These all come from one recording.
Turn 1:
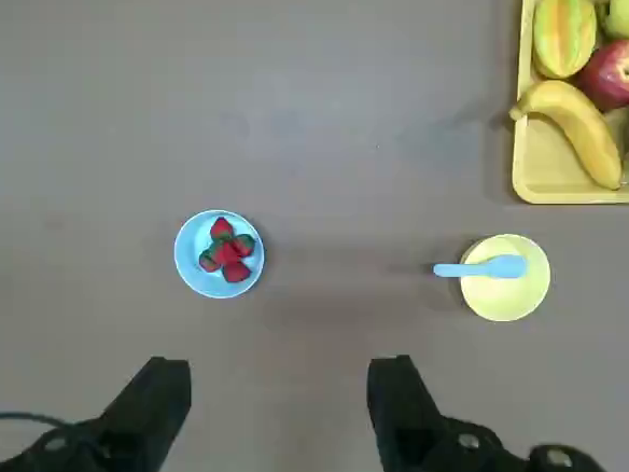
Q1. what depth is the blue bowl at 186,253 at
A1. Around 22.2 in.

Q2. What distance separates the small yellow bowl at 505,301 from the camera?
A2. Close to 22.8 in.

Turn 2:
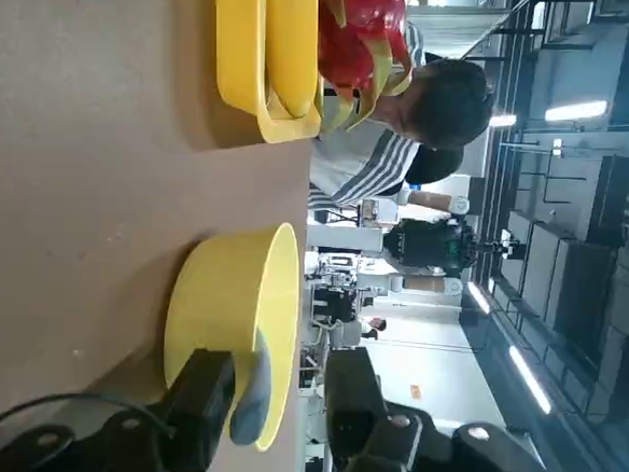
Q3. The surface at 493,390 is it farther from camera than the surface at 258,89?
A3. yes

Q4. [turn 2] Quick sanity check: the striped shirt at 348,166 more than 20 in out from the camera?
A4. yes

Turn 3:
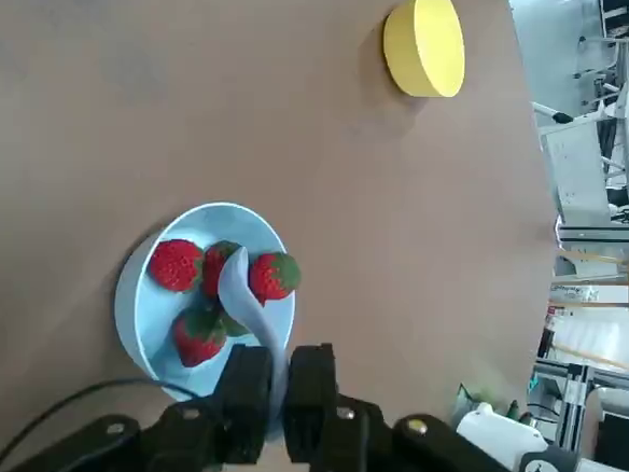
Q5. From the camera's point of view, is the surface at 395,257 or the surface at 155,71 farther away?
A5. The surface at 395,257, by depth.

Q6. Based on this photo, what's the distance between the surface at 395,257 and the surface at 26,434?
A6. I'd say 14.4 in.

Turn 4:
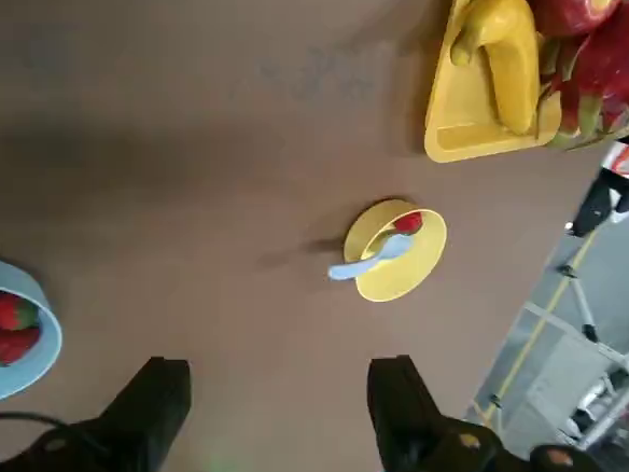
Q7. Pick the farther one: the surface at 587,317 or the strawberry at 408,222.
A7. The surface at 587,317 is deeper.

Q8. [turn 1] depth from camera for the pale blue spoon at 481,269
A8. Approximately 21.8 in.

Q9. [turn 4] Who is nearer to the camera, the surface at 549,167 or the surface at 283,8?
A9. Should be the surface at 283,8.

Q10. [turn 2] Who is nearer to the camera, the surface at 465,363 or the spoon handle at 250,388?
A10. The nearer one is the spoon handle at 250,388.

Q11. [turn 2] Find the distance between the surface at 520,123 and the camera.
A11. Roughly 257.4 in.

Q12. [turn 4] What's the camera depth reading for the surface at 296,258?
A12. The surface at 296,258 sits about 17.4 in away.

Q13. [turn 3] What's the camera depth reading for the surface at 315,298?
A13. Estimated at 14.8 in.

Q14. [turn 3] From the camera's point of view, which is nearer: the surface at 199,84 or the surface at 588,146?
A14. The surface at 199,84 is closer.

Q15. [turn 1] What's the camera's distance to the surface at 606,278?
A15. The camera is 23.7 in from the surface at 606,278.

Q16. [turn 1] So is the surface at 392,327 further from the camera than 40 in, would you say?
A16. no

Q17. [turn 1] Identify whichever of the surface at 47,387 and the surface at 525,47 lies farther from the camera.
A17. I'd go with the surface at 47,387.

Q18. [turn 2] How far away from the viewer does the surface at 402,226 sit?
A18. Somewhere near 84.8 in.

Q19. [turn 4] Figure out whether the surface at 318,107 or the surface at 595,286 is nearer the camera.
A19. The surface at 318,107.

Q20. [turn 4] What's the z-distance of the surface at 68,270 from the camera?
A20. The depth is 13.0 in.

